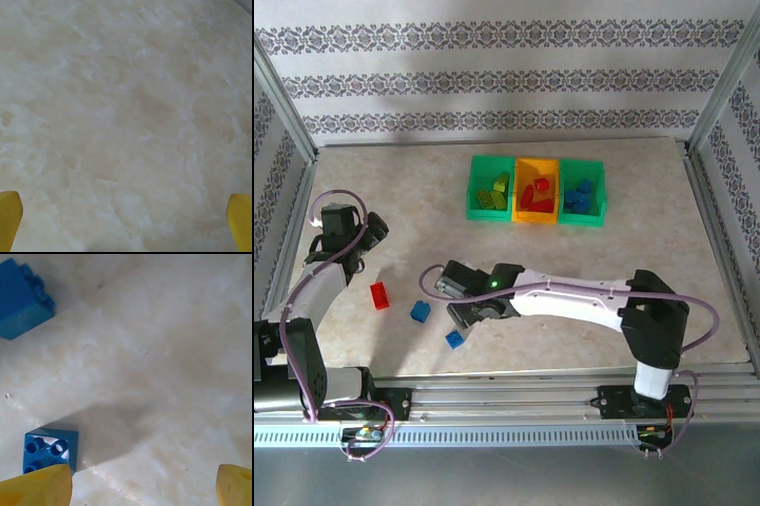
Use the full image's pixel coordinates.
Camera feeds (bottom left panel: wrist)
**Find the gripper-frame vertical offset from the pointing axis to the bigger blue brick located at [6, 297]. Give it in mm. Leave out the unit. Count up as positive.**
+57

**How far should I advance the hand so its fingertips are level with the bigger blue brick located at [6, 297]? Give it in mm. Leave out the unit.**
87

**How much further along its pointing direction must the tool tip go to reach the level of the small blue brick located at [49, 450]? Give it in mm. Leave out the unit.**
52

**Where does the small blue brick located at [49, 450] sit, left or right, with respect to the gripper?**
left

